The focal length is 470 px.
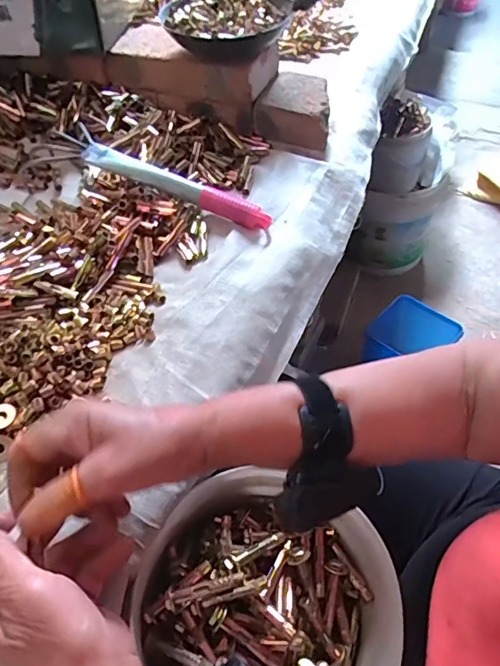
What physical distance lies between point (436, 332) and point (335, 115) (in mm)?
447

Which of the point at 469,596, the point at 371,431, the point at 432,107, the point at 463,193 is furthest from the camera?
the point at 463,193

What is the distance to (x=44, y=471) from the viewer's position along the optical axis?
292 millimetres

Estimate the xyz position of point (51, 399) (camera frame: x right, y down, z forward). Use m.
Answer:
(-0.170, 0.057, 0.405)

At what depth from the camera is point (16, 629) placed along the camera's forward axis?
0.767 feet

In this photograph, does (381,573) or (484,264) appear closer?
(381,573)

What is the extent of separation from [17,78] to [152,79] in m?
0.215

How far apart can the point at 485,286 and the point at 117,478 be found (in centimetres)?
115.7

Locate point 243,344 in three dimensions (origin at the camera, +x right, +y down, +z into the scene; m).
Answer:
(-0.007, 0.011, 0.466)

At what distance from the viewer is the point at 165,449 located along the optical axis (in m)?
0.288

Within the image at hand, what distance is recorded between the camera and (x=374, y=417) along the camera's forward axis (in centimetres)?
32.1

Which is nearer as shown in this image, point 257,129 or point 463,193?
point 257,129

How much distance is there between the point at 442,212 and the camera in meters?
1.339

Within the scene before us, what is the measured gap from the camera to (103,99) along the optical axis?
67.6 cm

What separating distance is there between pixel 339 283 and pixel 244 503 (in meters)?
0.830

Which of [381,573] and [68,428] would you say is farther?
[381,573]

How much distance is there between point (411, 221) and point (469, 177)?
0.495 meters

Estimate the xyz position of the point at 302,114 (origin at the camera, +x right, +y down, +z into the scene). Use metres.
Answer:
(0.070, -0.292, 0.633)

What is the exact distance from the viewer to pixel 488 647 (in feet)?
0.814

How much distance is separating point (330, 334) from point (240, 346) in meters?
0.659

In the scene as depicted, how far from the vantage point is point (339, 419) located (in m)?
0.320

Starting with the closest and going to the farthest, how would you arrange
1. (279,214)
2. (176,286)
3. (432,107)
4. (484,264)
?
(176,286)
(279,214)
(432,107)
(484,264)

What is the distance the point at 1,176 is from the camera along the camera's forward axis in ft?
2.040
